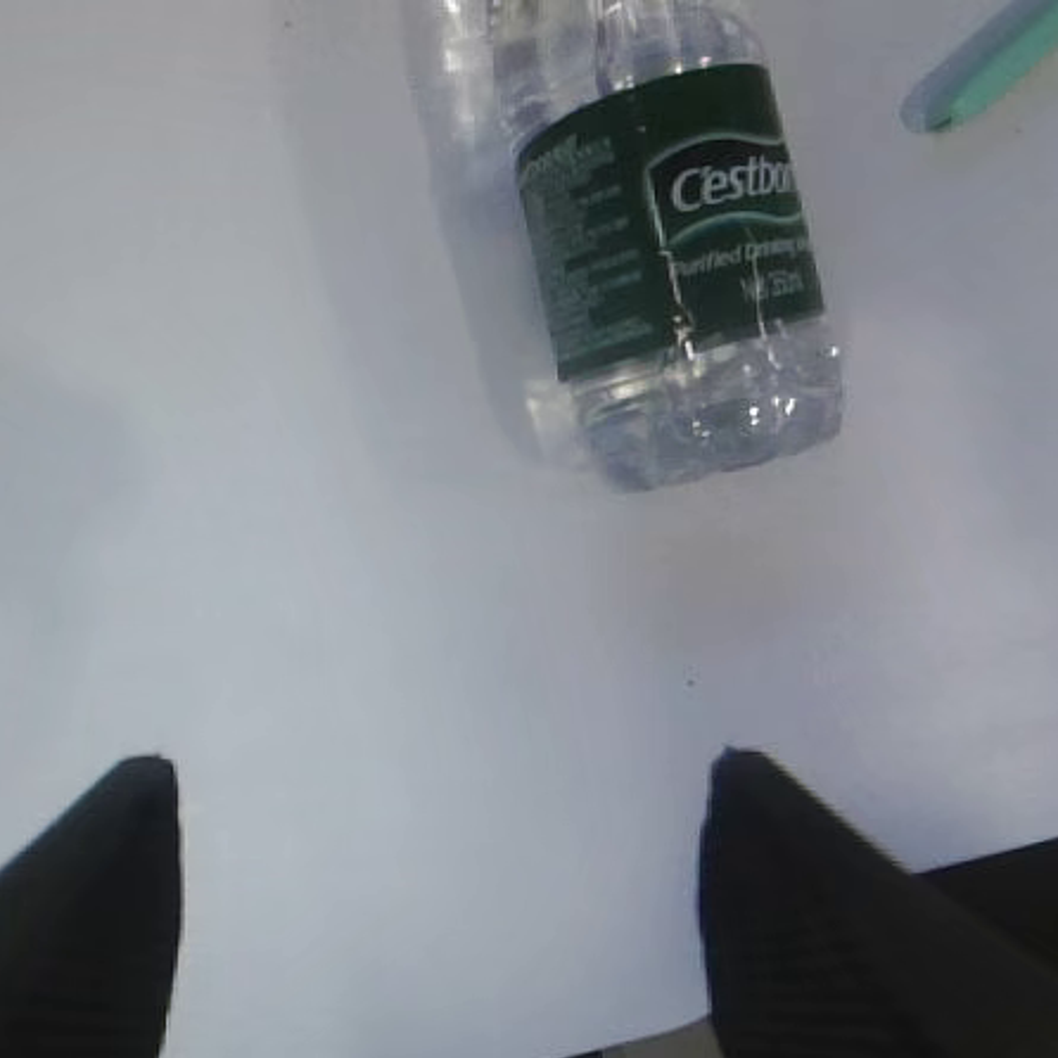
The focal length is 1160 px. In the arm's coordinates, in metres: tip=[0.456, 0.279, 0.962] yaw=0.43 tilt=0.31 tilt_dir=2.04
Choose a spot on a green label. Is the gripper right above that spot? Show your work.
Green label: pixel (663, 207)
Going straight down, the gripper lands at: (440, 607)
Gap right in the image ~ 0.046 m
Gap up in the image ~ 0.091 m
Image right, in the arm's axes = (cos(yaw), sin(yaw)) = (cos(0.43), sin(0.43)) = (0.909, 0.417)
Image up, in the arm's axes = (-sin(yaw), cos(yaw)) = (-0.417, 0.909)
Move = gap right * image right + gap up * image up = 0.046 * (0.909, 0.417) + 0.091 * (-0.417, 0.909) = (0.004, 0.102) m
Goal = tip + move = (0.456, 0.279) + (0.004, 0.102) = (0.460, 0.381) m
Length of the move = sqrt(0.004**2 + 0.102**2) = 0.102 m
Lined up (within 0.02 m)? 0.102 >= 0.02, so no
